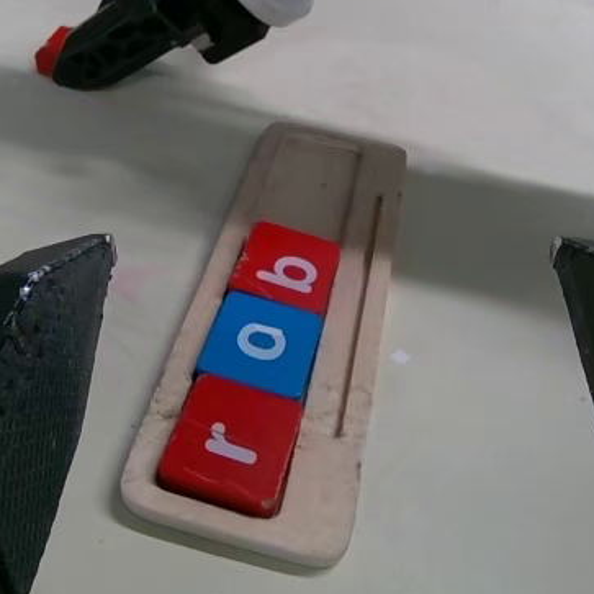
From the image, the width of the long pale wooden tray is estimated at 6.1 centimetres.
